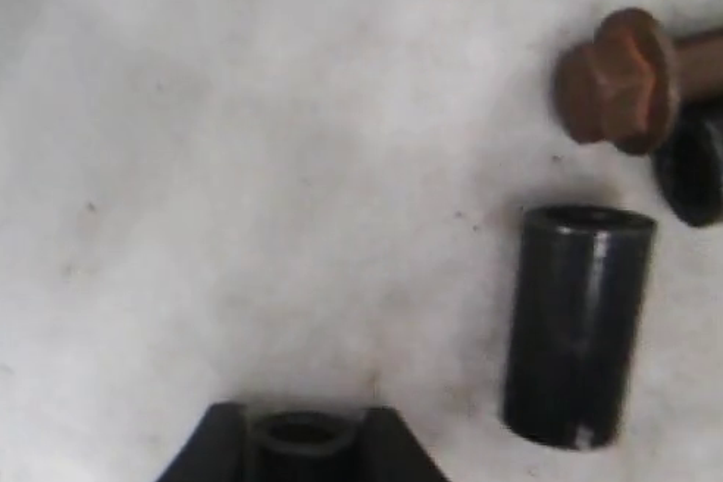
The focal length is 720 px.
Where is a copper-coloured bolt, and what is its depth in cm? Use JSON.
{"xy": [622, 83], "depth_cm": 9.4}
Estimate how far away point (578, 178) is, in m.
0.112
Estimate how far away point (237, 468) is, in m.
0.093
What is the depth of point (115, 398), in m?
0.121
